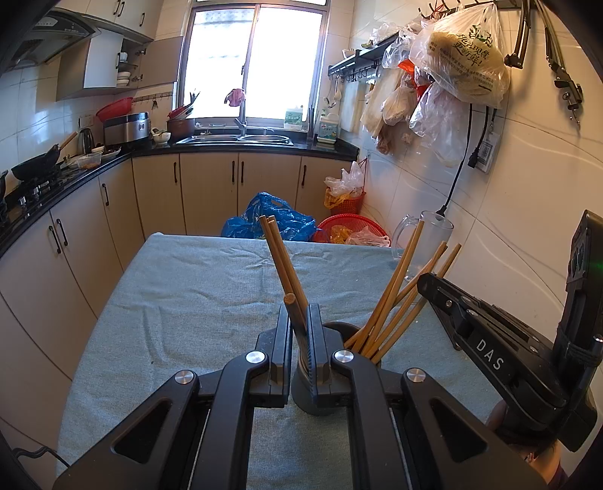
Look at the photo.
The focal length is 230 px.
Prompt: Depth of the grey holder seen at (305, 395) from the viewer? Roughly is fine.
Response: As far as I can tell, the grey holder seen at (305, 395) is 0.2 meters from the camera.

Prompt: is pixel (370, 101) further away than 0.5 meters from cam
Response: Yes.

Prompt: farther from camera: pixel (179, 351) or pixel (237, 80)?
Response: Given pixel (179, 351) and pixel (237, 80), the farther one from the lens is pixel (237, 80).

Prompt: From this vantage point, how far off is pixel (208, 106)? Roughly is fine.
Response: Looking through the camera, pixel (208, 106) is about 1.5 meters away.

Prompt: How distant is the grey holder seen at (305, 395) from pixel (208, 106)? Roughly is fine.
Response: Pixel (208, 106) and the grey holder seen at (305, 395) sit about 2.0 meters from each other.

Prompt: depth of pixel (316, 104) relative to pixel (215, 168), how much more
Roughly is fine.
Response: Pixel (316, 104) is more remote from the camera than pixel (215, 168) by 0.3 meters.

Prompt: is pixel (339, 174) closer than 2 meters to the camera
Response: Yes.

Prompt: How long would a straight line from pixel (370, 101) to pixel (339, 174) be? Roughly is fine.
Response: Measured point to point, pixel (370, 101) and pixel (339, 174) are 0.5 meters apart.

